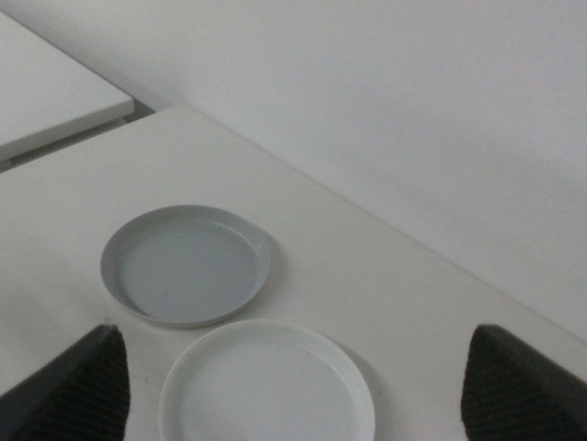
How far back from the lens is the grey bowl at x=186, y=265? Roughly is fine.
Around 62cm.
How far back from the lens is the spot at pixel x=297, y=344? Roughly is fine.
Around 56cm.
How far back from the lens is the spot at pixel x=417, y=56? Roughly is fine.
Around 58cm.
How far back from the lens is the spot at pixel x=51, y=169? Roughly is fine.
Around 72cm.
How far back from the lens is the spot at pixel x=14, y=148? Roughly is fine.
Around 77cm.
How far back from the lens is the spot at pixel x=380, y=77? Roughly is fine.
Around 62cm.
